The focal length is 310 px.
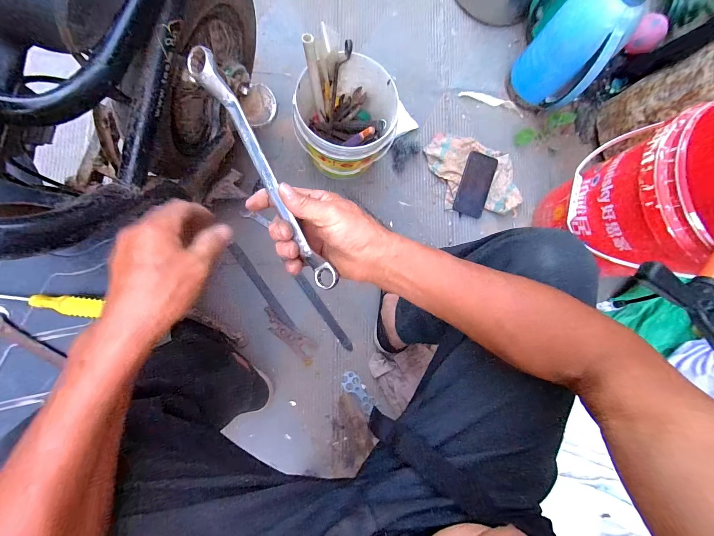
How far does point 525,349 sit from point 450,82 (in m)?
0.845

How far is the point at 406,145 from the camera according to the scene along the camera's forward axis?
0.777 metres

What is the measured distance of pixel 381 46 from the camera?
84.9cm

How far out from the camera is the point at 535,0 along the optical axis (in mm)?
798

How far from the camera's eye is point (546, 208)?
81.0cm

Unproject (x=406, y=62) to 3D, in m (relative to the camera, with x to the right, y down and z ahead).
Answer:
(0.136, -0.564, 0.852)

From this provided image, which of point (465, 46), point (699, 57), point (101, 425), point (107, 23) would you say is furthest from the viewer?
point (465, 46)

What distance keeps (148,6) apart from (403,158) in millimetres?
580

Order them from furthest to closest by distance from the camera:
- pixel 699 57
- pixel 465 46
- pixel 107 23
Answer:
1. pixel 465 46
2. pixel 699 57
3. pixel 107 23

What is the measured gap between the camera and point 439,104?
0.851m

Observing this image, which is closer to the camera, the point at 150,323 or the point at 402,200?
the point at 150,323

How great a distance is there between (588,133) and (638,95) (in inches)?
5.52

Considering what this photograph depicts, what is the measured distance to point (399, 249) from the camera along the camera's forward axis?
0.291 meters

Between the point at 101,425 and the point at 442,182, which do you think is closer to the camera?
the point at 101,425

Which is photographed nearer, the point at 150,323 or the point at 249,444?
the point at 150,323

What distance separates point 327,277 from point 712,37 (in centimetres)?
97.4

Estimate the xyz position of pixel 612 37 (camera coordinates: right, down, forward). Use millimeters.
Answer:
(516, -465, 626)

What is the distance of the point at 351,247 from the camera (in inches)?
11.37

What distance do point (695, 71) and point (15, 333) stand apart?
1342mm

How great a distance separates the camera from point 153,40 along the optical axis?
1.045 feet

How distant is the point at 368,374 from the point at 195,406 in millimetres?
369

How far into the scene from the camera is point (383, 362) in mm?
740

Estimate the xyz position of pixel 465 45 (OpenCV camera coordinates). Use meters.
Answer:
(0.310, -0.633, 0.880)
